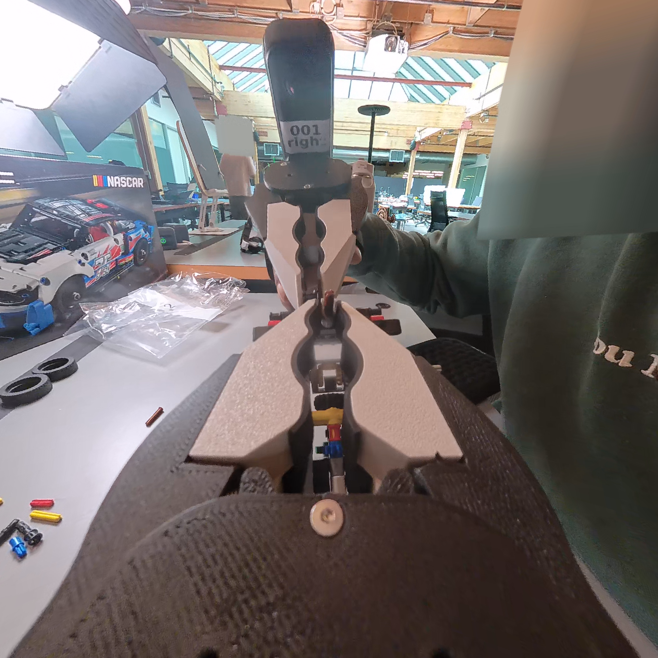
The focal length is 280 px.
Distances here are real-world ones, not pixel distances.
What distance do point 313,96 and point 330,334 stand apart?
0.573ft

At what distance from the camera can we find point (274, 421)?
72 mm

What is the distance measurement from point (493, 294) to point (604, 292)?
11.8 cm

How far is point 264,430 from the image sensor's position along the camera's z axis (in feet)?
0.23

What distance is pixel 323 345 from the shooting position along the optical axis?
0.15 m

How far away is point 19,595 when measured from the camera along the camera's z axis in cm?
17.2

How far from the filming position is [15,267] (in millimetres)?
391

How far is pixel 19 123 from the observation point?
1.450ft

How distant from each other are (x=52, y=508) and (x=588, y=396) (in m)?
0.43

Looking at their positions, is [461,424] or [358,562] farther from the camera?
[461,424]

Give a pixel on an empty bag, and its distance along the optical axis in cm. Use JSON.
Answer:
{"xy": [160, 313], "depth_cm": 49.2}

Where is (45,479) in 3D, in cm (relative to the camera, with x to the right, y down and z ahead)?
(-24.5, 13.1, 23.9)

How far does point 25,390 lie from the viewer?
1.042 ft

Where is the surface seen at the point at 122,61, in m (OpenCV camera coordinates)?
(-0.305, -0.395, 0.407)

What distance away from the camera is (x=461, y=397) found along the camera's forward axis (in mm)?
80

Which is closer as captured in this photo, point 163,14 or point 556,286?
point 556,286

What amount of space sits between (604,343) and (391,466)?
23.2 centimetres

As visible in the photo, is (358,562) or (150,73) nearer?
(358,562)

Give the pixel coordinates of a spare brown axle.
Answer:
(154, 416)
